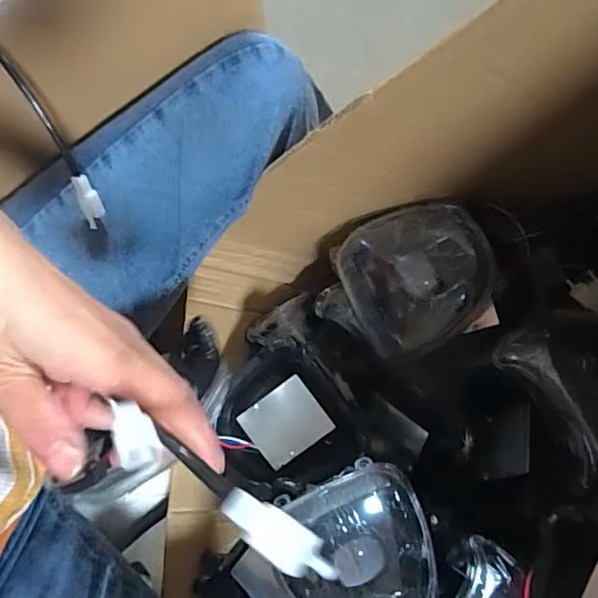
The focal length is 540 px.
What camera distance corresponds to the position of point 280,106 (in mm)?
426

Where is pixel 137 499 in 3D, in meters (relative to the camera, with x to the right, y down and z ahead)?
(-0.149, 0.187, 0.495)

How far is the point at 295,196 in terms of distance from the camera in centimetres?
47.2

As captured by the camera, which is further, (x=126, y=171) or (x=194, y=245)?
(x=194, y=245)

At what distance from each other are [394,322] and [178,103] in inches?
10.09

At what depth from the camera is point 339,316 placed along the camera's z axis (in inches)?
20.77

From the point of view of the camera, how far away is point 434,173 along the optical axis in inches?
17.15

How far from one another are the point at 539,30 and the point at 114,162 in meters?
0.294

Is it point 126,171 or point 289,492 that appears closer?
point 126,171

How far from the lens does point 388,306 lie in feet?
1.636

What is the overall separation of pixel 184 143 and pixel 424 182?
0.630 feet

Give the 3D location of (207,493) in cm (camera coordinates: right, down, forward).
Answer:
(-8.7, 18.6, 50.7)

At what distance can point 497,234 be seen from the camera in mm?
469

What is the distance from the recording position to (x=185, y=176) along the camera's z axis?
41.9 centimetres

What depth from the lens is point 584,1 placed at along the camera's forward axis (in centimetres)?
27.0

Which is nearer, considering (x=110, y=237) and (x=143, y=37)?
(x=110, y=237)

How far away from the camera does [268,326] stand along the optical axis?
0.549 metres

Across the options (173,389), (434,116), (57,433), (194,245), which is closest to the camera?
(57,433)

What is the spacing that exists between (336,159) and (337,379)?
21.8 centimetres

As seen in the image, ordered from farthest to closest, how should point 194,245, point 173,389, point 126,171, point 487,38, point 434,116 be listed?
point 194,245
point 126,171
point 434,116
point 487,38
point 173,389

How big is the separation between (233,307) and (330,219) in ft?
0.464

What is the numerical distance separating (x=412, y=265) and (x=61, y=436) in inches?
13.95

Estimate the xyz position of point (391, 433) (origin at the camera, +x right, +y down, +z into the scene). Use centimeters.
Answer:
(9.1, 13.1, 51.2)
